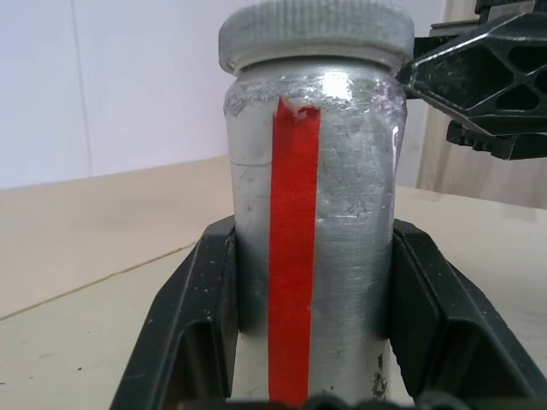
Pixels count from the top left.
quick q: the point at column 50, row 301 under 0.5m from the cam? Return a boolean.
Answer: true
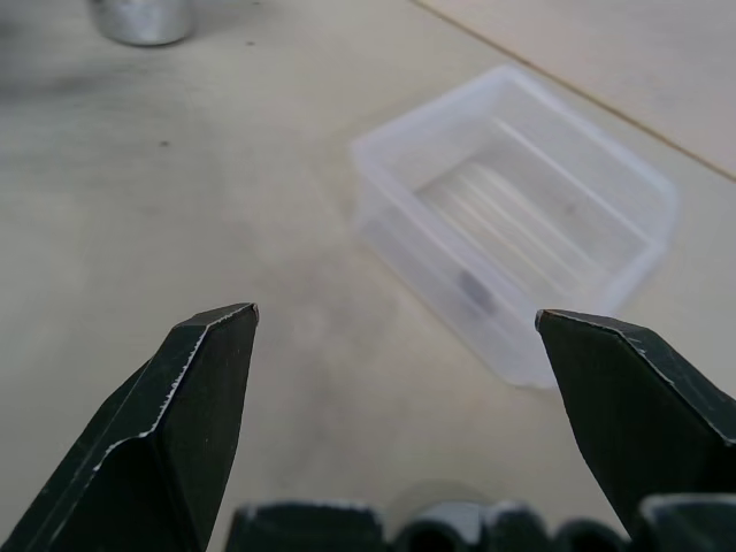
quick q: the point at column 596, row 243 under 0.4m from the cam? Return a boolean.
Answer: true
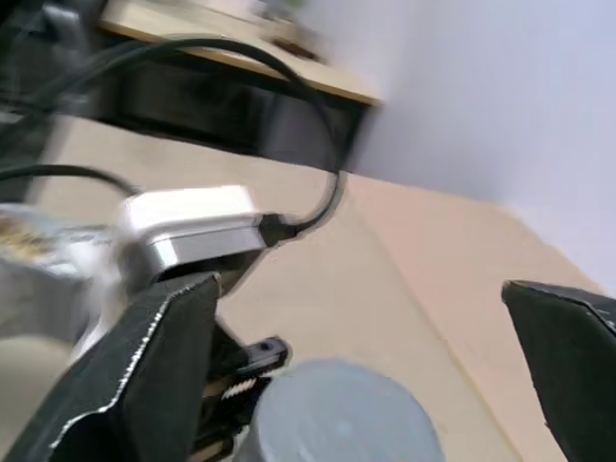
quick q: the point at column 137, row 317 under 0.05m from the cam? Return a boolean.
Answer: false
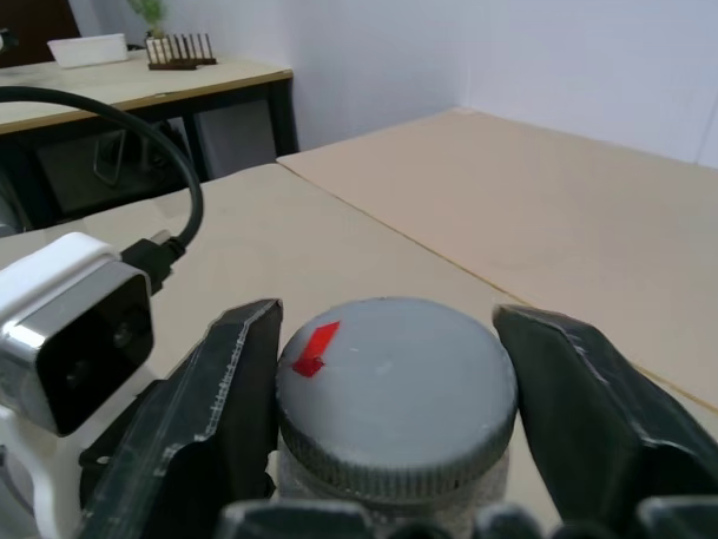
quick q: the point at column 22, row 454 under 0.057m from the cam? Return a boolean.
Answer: false
